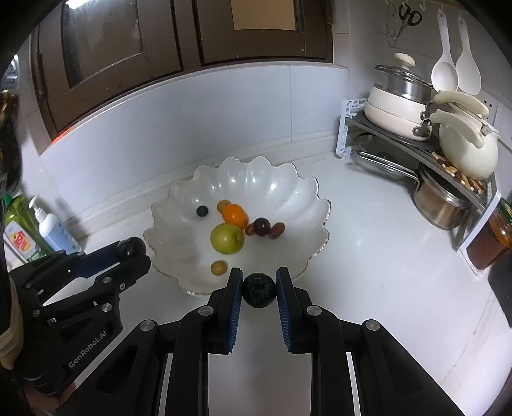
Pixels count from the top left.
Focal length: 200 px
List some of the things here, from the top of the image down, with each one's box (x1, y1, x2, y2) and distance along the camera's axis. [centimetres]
white cooking pot: [364, 53, 432, 141], 26.4 cm
white scalloped bowl: [144, 156, 331, 295], 31.6 cm
orange fruit: [221, 204, 248, 230], 31.0 cm
green apple: [210, 223, 244, 254], 27.4 cm

